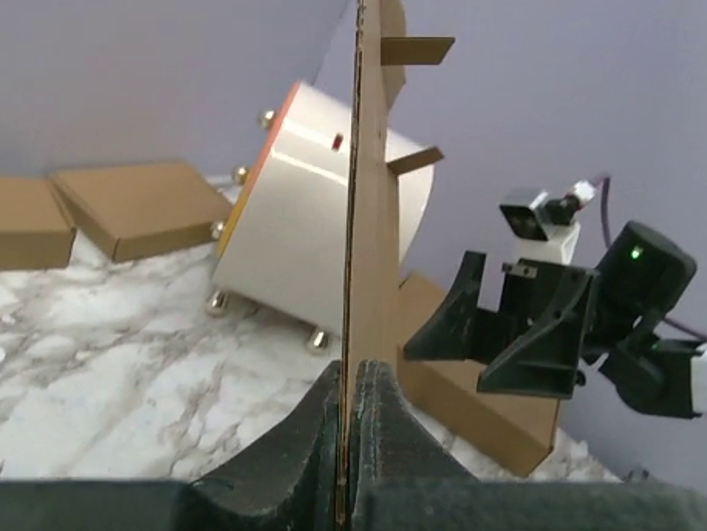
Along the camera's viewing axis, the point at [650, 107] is 73.1 centimeters out.
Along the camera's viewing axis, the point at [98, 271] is 67.3 centimeters out.
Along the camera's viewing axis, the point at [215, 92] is 85.6 centimeters out.
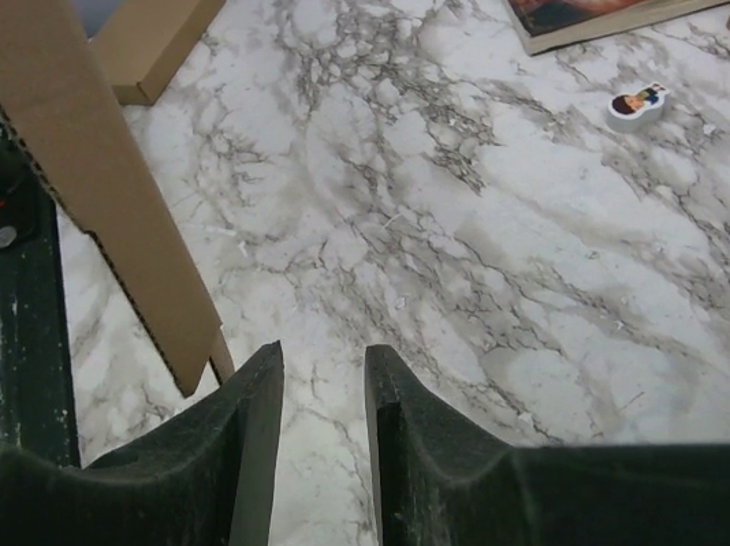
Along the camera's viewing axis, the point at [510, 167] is 45.9 centimeters out.
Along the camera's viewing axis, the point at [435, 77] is 54.1 centimeters out.
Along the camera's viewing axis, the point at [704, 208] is 39.9 centimeters out.
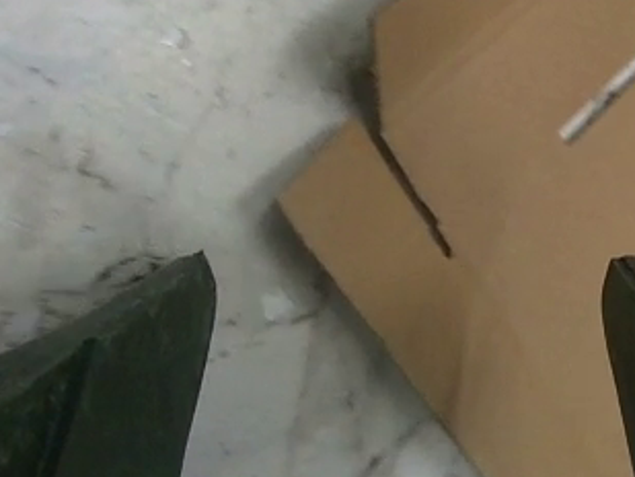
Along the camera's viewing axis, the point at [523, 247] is 19.0 centimeters out.
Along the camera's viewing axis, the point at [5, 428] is 8.3 centimeters out.
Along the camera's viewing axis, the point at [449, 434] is 18.3 centimeters out.
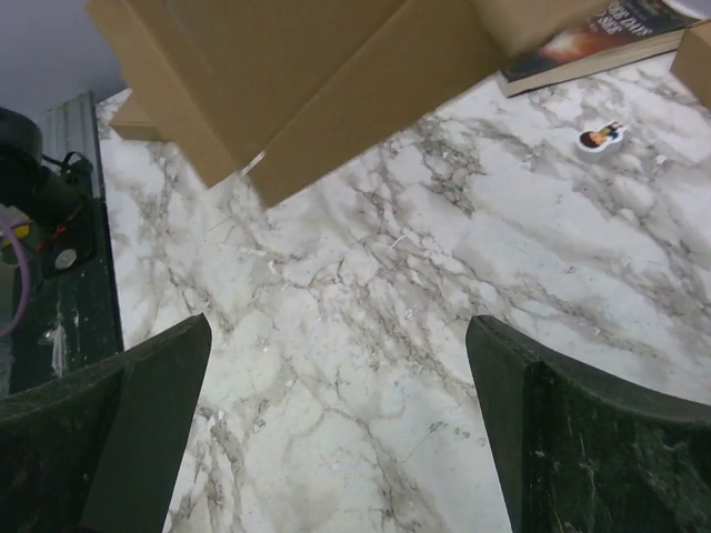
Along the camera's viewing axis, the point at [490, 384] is 12.7 centimeters out.
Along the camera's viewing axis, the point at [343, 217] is 46.9 centimeters out.
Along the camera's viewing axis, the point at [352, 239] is 45.2 centimeters out.
